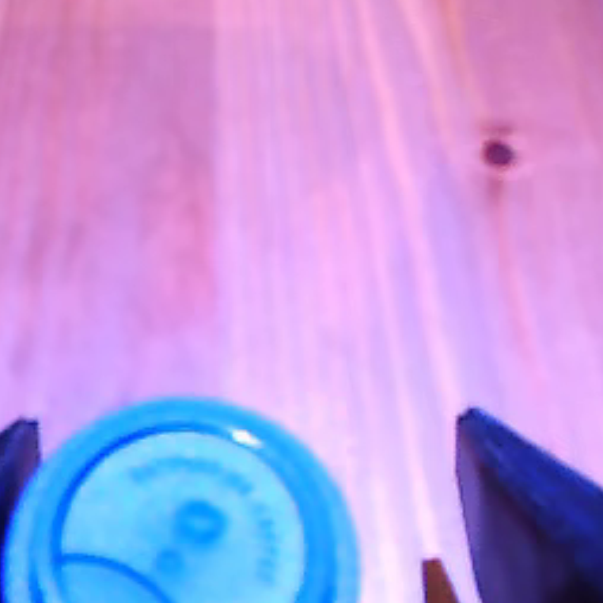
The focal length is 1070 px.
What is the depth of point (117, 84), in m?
0.205
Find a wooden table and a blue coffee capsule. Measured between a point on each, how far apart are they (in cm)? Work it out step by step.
Wooden table: pixel (29, 60), depth ≈ 20.8 cm
Blue coffee capsule: pixel (183, 573), depth ≈ 9.9 cm
Offset across the image ≈ 7.1 cm
Depth offset = 20.8 − 9.9 = 10.9 cm
Straight-line distance = √(offset across the image² + depth offset²) = √(7.1² + 10.9²) = 13.0 cm
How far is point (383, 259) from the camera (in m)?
0.182
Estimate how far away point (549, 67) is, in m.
0.213
